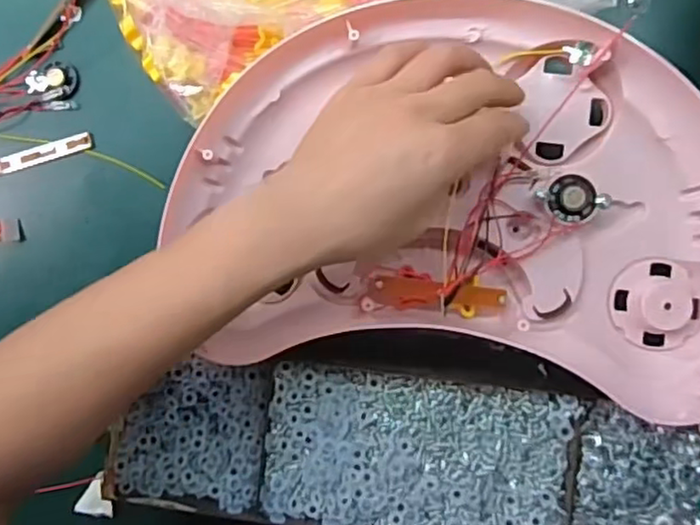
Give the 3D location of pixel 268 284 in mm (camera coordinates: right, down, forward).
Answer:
(-40, 10, 307)

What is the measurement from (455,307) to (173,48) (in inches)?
9.64

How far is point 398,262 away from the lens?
0.42 meters

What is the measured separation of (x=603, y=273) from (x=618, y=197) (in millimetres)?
47

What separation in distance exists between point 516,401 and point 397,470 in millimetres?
84

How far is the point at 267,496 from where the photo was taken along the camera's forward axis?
0.40 m

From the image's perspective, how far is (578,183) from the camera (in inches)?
15.58

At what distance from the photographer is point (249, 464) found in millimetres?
410

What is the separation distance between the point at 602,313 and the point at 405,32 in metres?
0.21

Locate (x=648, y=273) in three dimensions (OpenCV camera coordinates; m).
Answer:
(0.177, 0.005, 0.409)

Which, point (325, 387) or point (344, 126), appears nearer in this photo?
point (344, 126)

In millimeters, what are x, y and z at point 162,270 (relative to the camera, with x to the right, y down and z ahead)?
(-93, 4, 310)

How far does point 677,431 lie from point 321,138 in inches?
10.99

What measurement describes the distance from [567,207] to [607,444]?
0.471 feet

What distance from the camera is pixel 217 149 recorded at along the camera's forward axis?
0.39m

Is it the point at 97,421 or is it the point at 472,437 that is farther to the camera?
the point at 472,437

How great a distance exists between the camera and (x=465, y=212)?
396mm

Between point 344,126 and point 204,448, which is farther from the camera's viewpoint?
point 204,448

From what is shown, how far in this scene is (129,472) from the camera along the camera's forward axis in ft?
1.33

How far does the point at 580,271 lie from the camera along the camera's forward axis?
0.41 meters

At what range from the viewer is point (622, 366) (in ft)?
1.33
